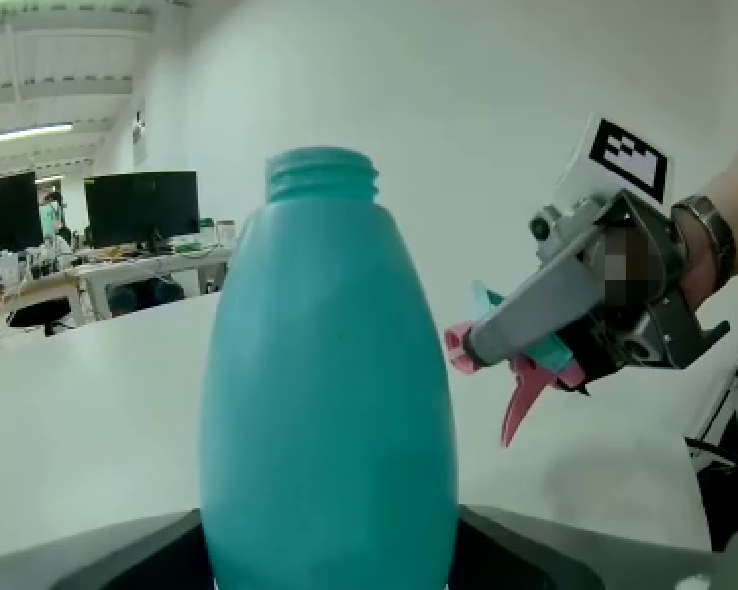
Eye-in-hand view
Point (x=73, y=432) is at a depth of 0.164 m.
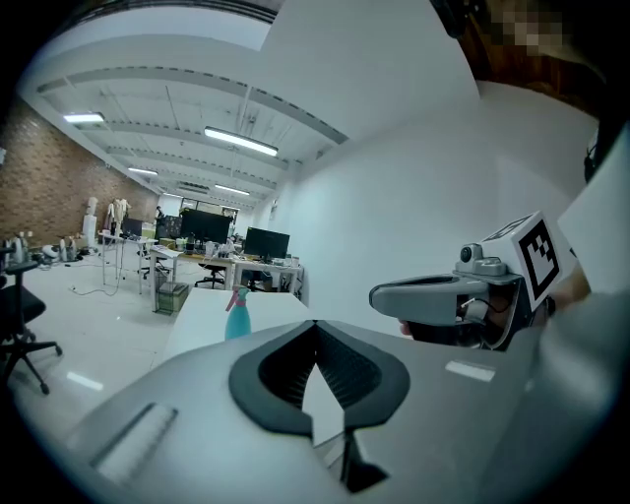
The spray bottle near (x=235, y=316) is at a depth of 0.356 m.
